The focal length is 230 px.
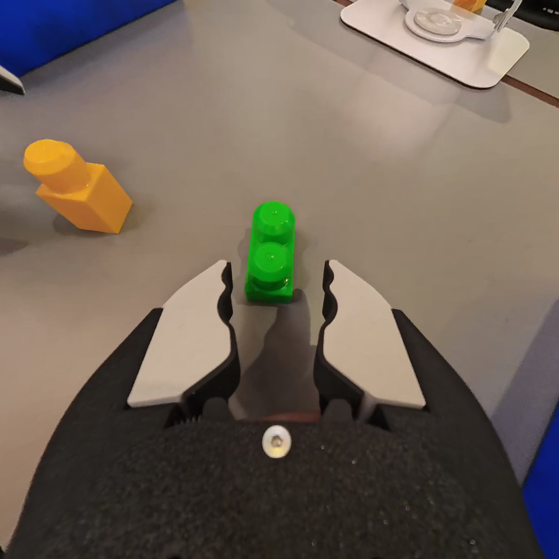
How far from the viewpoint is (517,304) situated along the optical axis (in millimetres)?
178

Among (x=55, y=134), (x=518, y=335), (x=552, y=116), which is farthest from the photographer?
(x=552, y=116)

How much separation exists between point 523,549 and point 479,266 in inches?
7.87

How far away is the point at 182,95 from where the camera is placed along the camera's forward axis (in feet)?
0.809

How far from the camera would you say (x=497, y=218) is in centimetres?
20.8

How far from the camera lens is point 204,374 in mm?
67

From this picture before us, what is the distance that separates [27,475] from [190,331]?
143mm

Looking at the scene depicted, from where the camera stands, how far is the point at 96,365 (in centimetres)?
14.7

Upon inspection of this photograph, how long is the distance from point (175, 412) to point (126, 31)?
0.433 metres

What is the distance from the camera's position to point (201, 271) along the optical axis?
175 millimetres

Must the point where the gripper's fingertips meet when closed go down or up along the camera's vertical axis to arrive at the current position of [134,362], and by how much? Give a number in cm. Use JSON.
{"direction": "down", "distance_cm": 3.4}

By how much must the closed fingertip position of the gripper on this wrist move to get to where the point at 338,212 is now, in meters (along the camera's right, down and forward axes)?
(0.051, -0.048, 0.059)

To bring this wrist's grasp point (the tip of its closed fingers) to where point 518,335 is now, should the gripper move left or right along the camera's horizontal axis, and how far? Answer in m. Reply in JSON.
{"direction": "right", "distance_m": 0.172}

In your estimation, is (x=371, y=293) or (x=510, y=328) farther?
(x=510, y=328)

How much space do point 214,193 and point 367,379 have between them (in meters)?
0.188

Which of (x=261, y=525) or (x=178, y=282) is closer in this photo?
(x=261, y=525)

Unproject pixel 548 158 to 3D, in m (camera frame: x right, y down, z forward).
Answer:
(0.276, -0.124, 0.241)

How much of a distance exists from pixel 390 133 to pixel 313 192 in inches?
4.64

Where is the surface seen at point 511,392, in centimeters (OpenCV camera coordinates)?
(15.3, 7.4, 15.4)

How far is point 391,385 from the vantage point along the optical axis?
6.4 centimetres

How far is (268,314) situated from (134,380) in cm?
10.6

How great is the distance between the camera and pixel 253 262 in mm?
139

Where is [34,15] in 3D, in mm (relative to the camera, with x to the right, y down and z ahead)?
(-235, -254, 226)

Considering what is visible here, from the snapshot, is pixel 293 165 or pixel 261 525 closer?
pixel 261 525

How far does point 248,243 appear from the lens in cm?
18.6

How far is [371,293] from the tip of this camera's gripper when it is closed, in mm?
61

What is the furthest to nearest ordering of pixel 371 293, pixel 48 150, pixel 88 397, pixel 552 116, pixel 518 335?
pixel 552 116
pixel 518 335
pixel 48 150
pixel 371 293
pixel 88 397
